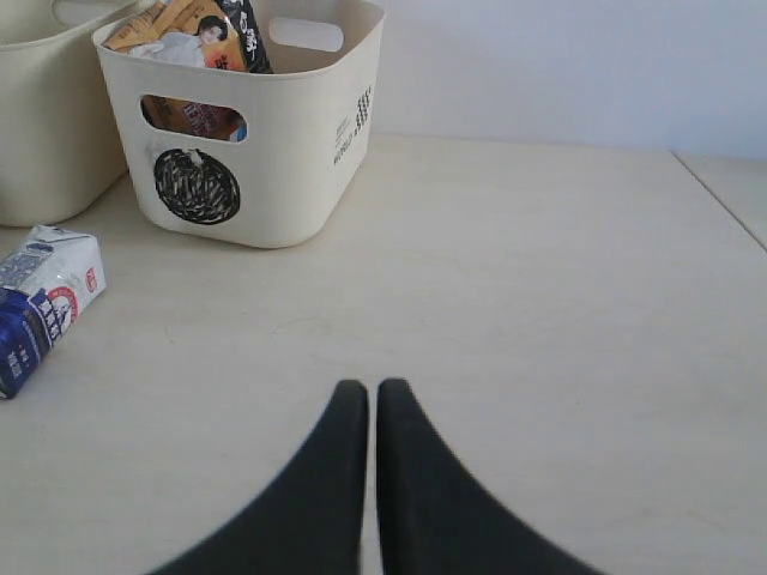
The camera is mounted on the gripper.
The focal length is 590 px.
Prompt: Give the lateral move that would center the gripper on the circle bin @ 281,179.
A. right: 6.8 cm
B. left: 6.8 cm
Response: B. left: 6.8 cm

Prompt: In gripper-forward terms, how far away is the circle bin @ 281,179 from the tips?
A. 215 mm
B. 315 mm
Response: B. 315 mm

